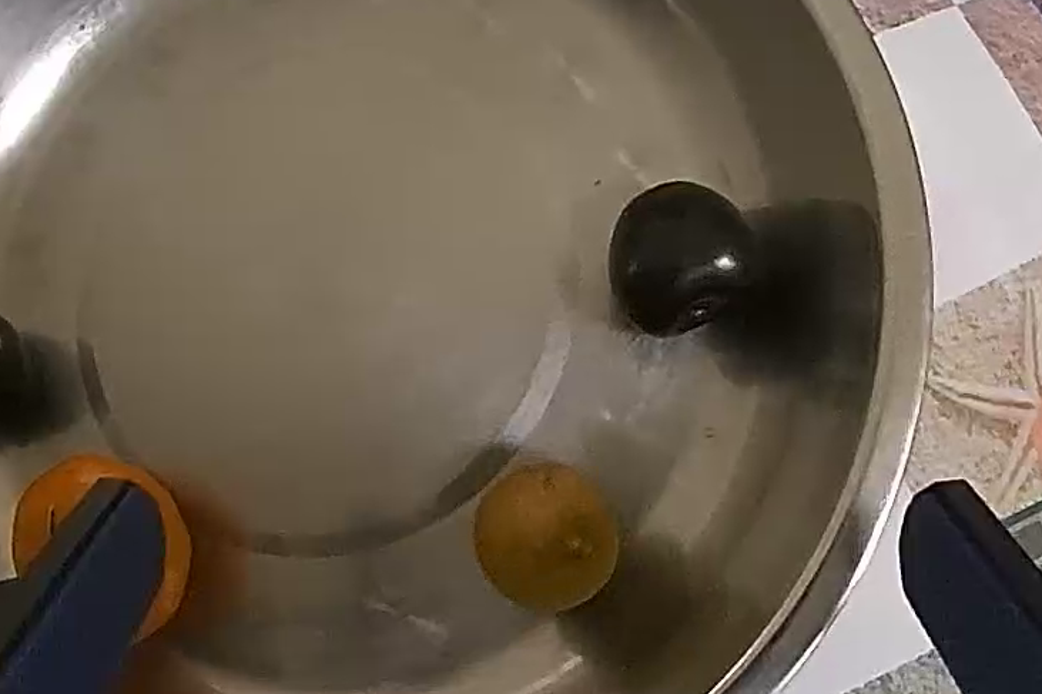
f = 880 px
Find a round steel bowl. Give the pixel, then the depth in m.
871,140, 0.142 m
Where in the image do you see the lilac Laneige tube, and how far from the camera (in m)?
can't see any lilac Laneige tube
